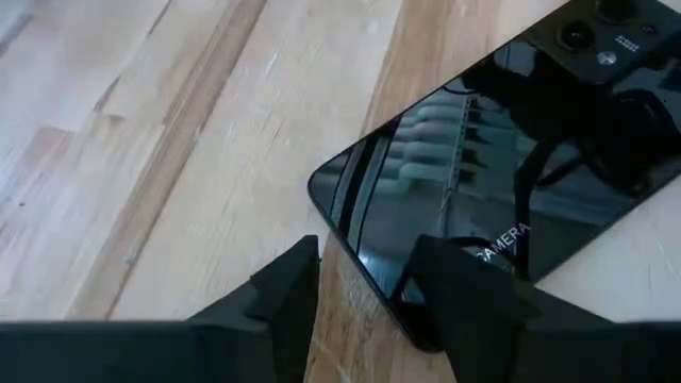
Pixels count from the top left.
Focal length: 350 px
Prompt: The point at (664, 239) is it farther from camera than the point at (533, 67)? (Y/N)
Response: N

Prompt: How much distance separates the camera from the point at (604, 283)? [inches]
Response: 4.2

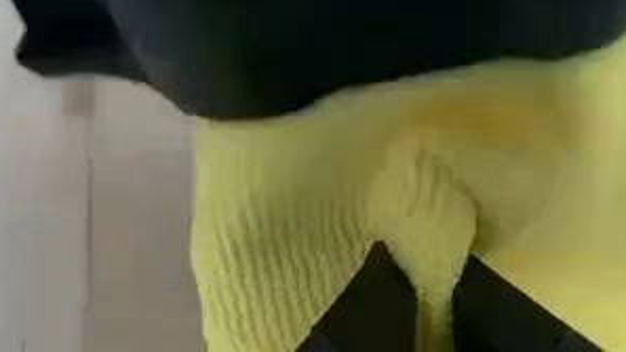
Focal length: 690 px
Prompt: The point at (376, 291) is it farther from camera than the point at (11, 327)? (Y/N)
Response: N

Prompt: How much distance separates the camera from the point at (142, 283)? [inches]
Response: 6.6

